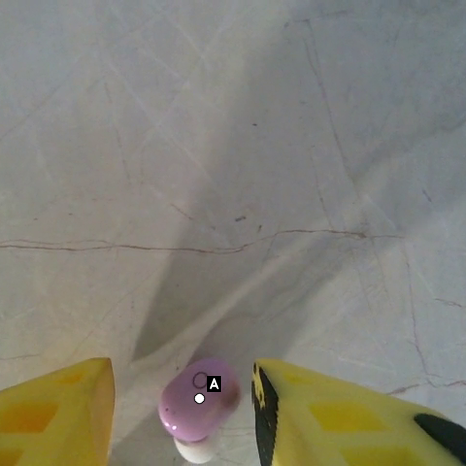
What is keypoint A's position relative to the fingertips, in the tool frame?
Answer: right: 0.4 centimetres / down: 0.2 centimetres / back: 0.4 centimetres
